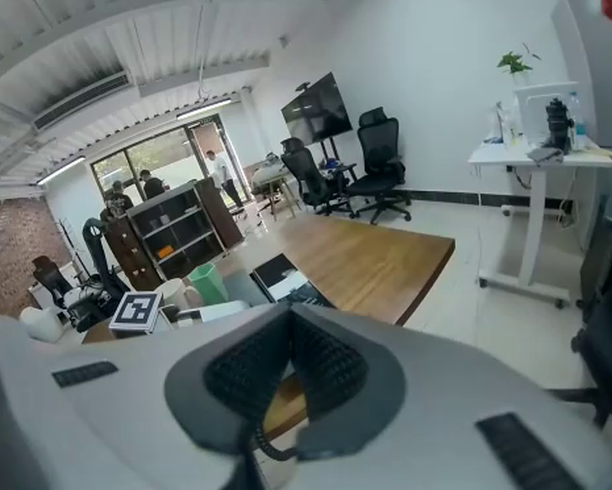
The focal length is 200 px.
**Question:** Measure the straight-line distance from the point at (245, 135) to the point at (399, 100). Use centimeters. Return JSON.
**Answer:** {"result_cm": 333.6}

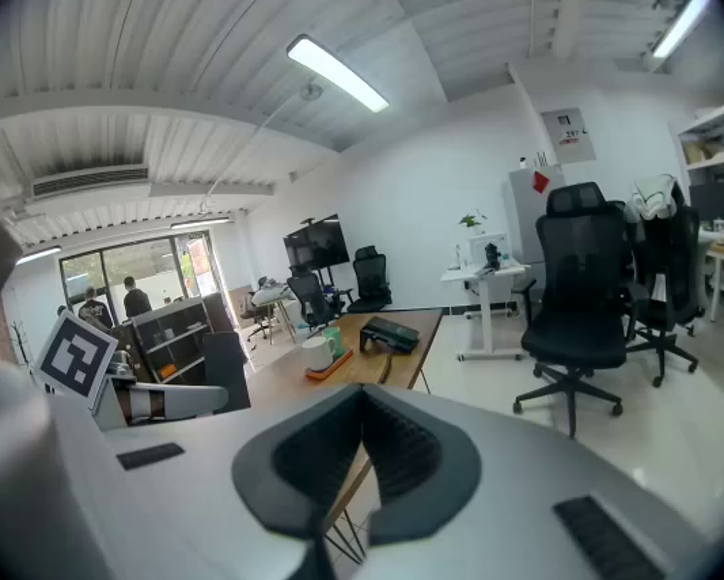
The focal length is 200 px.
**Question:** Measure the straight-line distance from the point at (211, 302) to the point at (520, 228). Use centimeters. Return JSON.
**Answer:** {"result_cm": 280.9}

